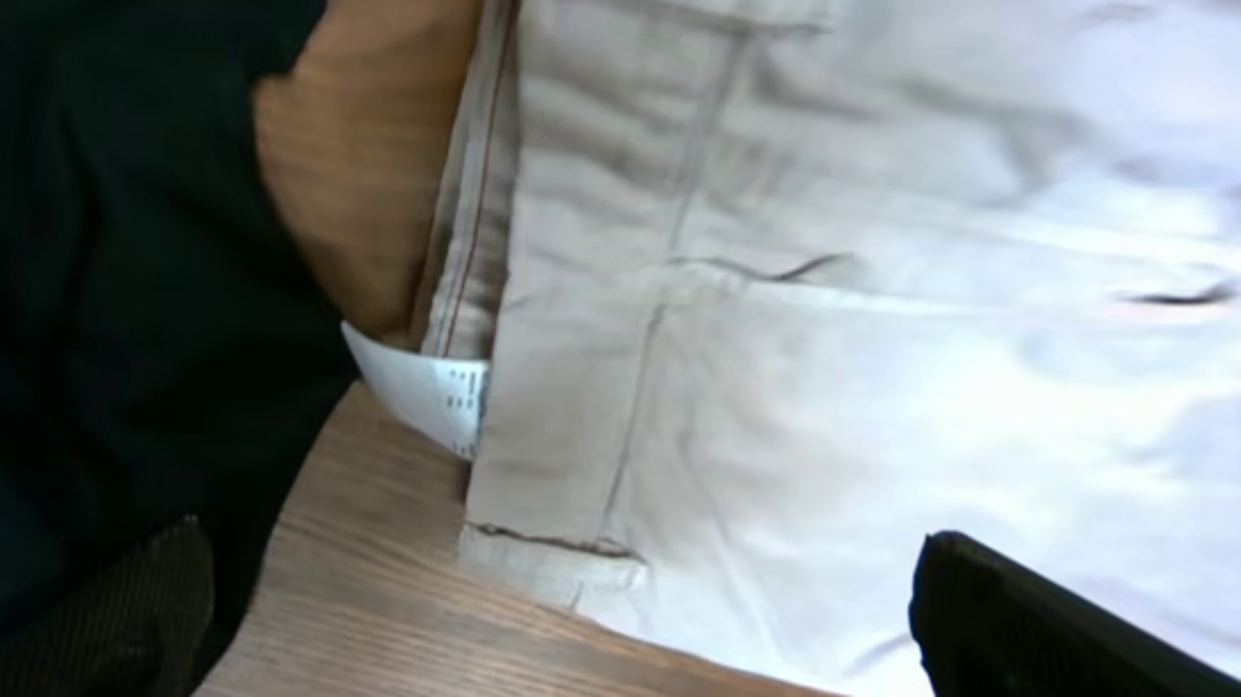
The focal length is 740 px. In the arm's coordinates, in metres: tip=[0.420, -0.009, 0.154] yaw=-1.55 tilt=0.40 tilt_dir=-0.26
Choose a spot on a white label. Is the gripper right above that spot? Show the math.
White label: at (433, 392)
Spot straight below the gripper: (511, 363)
Gap right in the picture ≈ -0.026 m
Gap up in the picture ≈ -0.008 m
Picture right, in the arm's axes = (cos(yaw), sin(yaw)) = (cos(-1.55), sin(-1.55)) = (0.021, -1.000)
Picture up, in the arm's axes = (-sin(yaw), cos(yaw)) = (1.000, 0.021)
Move = gap right · picture right + gap up · picture up = -0.026 · (0.021, -1.000) + (-0.008) · (1.000, 0.021) = (-0.009, 0.026) m
Target = tip + move = (0.420, -0.009) + (-0.009, 0.026) = (0.411, 0.017) m
Distance to move = √((-0.009)² + 0.026²) = 0.028 m
Lined up (within 0.02 m)? 0.028 ≥ 0.02, so no
